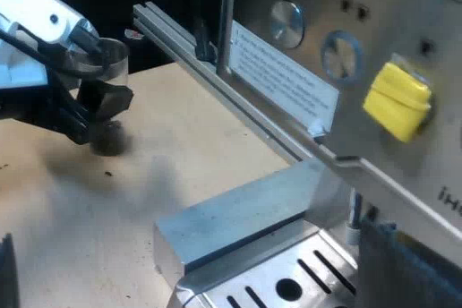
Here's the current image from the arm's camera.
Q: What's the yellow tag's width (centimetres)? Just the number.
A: 2.1
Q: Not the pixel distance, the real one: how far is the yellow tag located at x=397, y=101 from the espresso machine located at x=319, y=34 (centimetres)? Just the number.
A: 4.3
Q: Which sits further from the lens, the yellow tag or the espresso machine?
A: espresso machine
